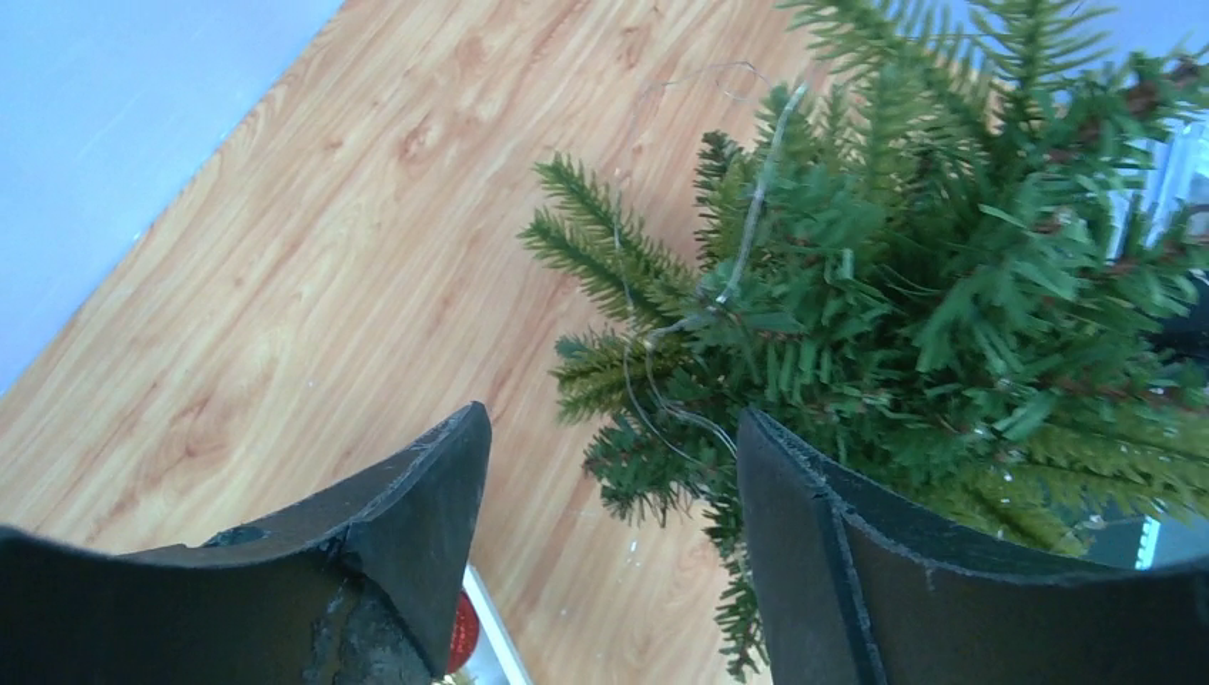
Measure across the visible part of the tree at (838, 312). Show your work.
Real span ≈ 16.6 cm
Opposite edges: (561, 411), (1141, 205)
Span in pixels = √((1141 − 561)² + (411 − 205)²) = 615 px
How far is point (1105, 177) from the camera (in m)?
0.12
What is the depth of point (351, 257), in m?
0.53
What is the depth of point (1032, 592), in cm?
4.6
